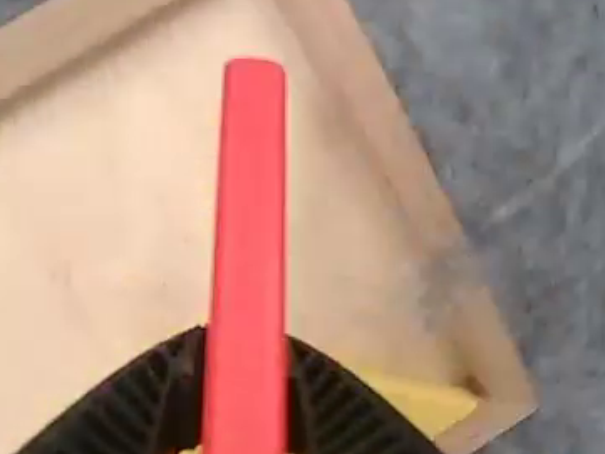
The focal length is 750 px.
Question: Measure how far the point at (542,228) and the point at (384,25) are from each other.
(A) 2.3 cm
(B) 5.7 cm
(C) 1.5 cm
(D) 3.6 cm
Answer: B

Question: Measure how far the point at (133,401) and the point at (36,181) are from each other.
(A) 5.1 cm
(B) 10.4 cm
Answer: A

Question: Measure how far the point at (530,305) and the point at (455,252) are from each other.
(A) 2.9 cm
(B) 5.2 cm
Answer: A

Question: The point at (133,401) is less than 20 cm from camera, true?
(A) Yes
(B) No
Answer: A

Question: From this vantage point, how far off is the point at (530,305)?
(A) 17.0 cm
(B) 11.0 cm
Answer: A

